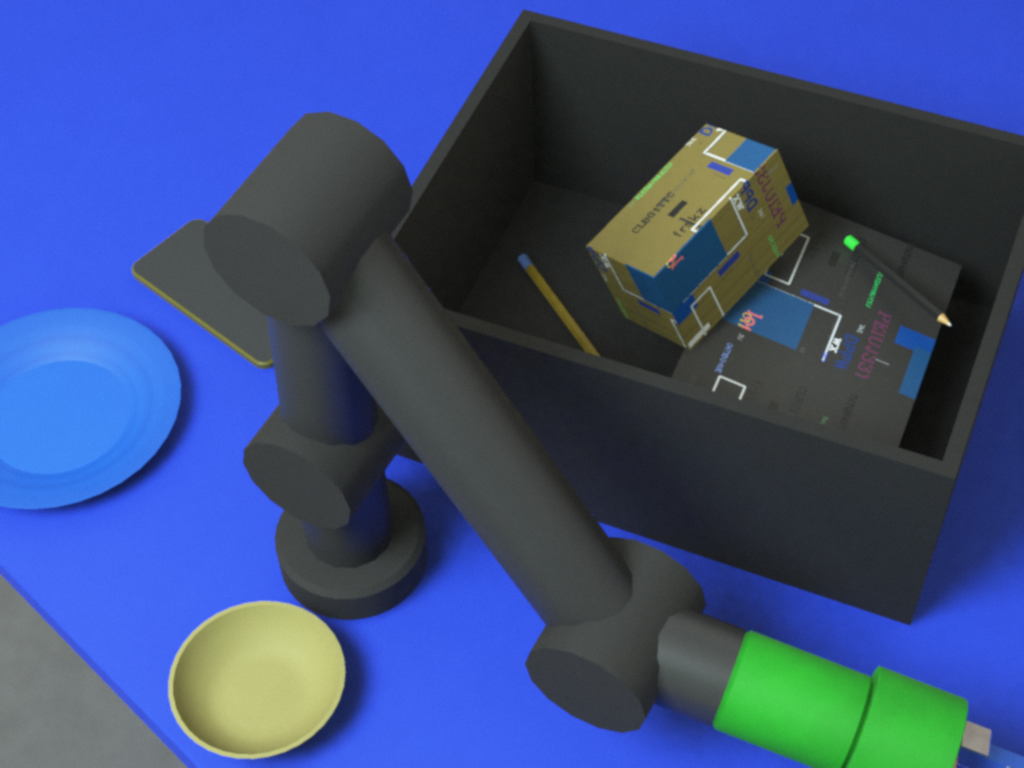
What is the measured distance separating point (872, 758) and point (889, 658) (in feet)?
0.60

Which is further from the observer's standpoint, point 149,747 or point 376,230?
point 149,747

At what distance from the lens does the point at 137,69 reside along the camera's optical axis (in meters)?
1.51

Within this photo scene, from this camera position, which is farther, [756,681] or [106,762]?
[106,762]

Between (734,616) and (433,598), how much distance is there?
0.666 feet

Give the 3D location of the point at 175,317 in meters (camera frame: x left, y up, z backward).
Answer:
(0.260, 0.051, -1.330)

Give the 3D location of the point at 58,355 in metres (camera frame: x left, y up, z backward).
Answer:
(0.343, 0.022, -1.302)

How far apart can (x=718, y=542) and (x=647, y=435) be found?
0.357ft

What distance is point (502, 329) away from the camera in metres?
1.09

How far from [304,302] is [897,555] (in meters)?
0.43

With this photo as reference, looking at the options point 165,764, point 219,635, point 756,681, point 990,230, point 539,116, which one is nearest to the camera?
point 756,681

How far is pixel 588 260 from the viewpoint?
4.431ft

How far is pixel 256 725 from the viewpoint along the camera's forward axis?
110.8 cm

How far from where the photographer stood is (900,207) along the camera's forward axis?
1268mm

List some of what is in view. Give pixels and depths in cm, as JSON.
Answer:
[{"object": "plate", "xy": [80, 404], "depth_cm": 127.5}, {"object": "bowl", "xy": [256, 679], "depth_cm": 112.9}]

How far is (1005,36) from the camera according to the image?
1.50m

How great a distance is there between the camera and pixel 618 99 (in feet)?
4.26

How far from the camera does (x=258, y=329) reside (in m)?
1.31
